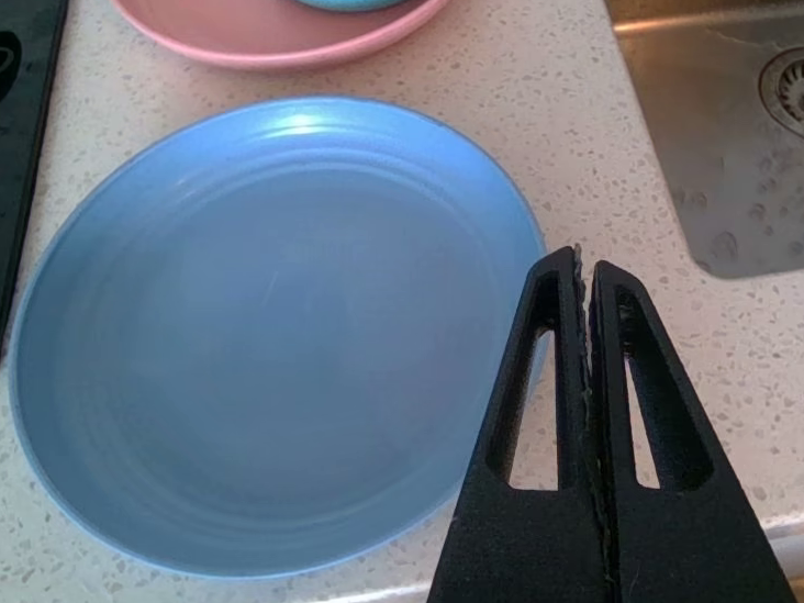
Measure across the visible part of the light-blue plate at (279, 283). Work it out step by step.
Physical size ≈ 20.4 cm
Endpoints: (176, 571), (347, 97)
Apparent size = √((347 − 176)² + (571 − 97)²) = 504 px
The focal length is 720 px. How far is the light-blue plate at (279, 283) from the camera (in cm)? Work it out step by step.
Distance from the camera = focal length × physical size / apparent size = 720 × 20.4 / 504 = 29.1 cm
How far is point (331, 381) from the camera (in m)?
0.28
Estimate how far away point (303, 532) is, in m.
0.25
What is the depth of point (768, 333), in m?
0.30
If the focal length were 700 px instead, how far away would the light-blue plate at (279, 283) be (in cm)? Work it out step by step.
Distance from the camera = focal length × physical size / apparent size = 700 × 20.4 / 504 = 28.3 cm
